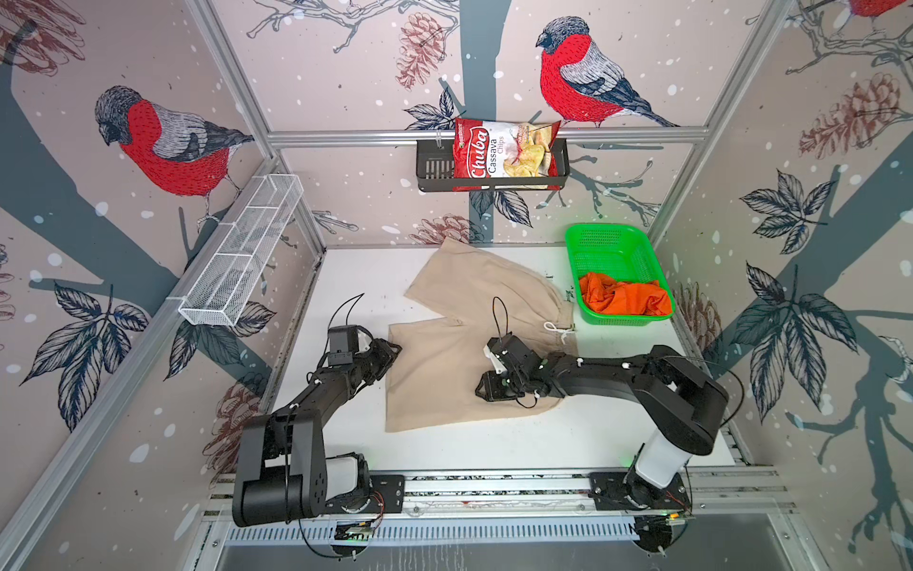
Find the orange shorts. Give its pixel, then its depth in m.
(601, 293), 0.969 m
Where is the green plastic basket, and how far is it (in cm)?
(621, 253), 119.4 cm
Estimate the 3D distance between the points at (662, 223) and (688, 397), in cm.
83.1
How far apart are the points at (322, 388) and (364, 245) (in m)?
0.785
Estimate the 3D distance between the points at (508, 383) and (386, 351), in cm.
29.0
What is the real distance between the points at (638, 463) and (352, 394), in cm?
54.9
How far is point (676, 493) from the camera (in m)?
0.742
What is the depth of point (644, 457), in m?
0.609
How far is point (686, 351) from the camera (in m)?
0.989
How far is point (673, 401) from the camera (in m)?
0.470
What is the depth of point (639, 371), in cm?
50.7
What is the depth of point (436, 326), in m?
1.026
